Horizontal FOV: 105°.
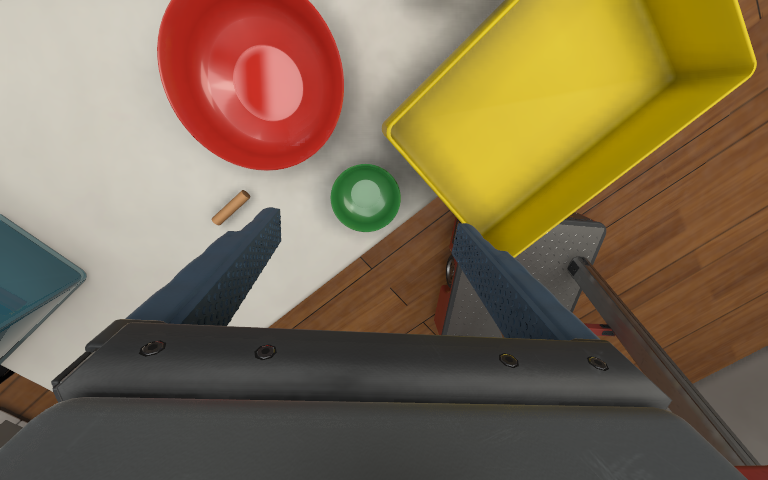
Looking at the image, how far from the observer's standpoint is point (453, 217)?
1.244m

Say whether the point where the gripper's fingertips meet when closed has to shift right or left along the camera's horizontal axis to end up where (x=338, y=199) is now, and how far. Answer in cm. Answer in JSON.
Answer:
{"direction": "left", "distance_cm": 5.1}

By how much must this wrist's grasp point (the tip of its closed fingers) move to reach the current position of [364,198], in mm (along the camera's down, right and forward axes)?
(-52, -17, 202)

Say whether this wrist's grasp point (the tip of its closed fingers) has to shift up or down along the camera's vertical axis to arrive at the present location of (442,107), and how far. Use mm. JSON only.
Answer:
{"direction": "up", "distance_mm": 161}

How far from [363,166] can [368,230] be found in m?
0.084

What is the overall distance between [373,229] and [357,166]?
3.36 inches

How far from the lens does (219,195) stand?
15.83 inches

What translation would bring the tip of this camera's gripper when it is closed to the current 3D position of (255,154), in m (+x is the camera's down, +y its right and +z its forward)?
(-0.095, -0.142, 0.144)

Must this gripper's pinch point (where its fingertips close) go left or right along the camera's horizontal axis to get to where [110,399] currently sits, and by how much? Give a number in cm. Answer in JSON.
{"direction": "left", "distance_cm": 4.0}

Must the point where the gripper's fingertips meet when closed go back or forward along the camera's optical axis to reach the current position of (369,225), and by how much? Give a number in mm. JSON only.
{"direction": "forward", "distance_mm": 199}

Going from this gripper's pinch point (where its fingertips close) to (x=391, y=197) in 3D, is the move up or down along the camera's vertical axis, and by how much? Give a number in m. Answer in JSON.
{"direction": "up", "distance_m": 0.052}

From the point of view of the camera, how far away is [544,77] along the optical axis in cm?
36.8

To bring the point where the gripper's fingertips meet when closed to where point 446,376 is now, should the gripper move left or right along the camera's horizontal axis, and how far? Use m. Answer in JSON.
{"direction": "right", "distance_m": 0.024}

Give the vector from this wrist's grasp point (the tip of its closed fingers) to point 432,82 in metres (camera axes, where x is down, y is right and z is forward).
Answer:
(-0.145, 0.056, 0.077)

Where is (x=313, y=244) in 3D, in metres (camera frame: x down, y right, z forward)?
(0.007, -0.104, 0.439)

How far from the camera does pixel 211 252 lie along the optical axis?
5.15 inches

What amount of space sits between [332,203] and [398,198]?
0.085 meters

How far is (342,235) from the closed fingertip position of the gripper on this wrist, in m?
0.235

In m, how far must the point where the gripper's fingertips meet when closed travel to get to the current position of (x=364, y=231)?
0.191

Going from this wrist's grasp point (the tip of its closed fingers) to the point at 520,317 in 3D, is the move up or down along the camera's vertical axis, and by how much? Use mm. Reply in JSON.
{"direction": "down", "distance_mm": 38}
